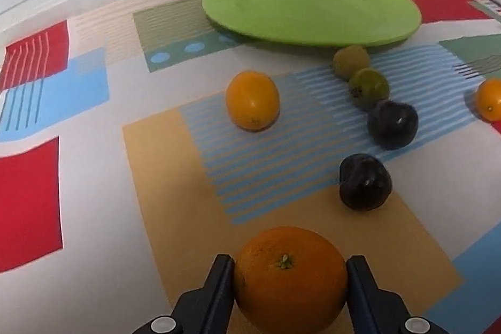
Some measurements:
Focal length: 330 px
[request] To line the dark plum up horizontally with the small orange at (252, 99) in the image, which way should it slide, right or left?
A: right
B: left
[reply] B
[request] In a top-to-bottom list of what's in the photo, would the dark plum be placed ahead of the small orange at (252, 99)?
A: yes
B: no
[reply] B
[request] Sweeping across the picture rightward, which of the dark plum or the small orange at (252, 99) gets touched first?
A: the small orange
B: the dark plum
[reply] A
